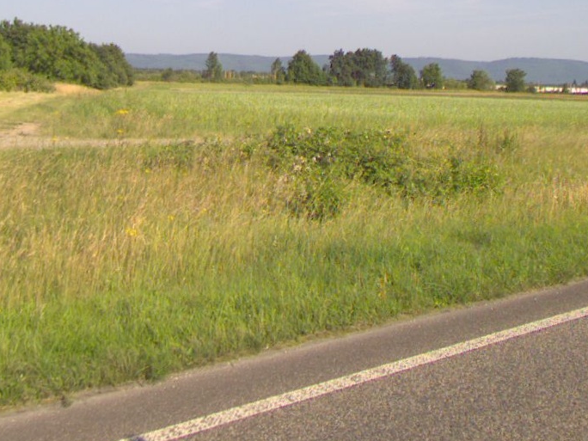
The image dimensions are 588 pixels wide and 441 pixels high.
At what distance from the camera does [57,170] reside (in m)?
11.4

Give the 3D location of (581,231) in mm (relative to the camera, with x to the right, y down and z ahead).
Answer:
(3286, 84, 10575)

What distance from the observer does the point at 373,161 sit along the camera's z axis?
1485 cm

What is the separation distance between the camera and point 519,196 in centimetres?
1475

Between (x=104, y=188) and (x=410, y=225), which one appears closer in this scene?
(x=410, y=225)

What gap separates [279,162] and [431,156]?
12.2 ft

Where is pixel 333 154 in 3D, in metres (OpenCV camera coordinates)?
(0.64, -1.10, 14.71)

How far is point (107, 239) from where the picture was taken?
30.7 ft

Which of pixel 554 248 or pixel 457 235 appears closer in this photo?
pixel 554 248

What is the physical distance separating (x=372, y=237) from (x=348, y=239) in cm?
26

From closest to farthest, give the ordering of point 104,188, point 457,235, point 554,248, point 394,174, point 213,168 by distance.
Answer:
point 554,248 < point 457,235 < point 104,188 < point 213,168 < point 394,174

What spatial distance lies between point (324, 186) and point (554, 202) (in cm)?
330

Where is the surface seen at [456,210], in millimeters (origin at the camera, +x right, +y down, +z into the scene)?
(2206, -175, 12313)

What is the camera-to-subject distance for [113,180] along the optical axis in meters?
11.6

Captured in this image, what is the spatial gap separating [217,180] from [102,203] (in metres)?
2.13

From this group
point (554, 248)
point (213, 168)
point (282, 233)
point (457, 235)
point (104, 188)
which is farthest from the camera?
point (213, 168)

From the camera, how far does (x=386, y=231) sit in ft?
33.2

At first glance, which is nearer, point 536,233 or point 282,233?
point 282,233

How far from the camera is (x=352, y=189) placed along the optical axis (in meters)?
12.2

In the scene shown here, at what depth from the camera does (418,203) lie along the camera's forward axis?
46.0ft

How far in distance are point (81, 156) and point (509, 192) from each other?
690 cm

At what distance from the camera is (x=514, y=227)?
1050 cm

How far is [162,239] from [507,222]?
4.17 m
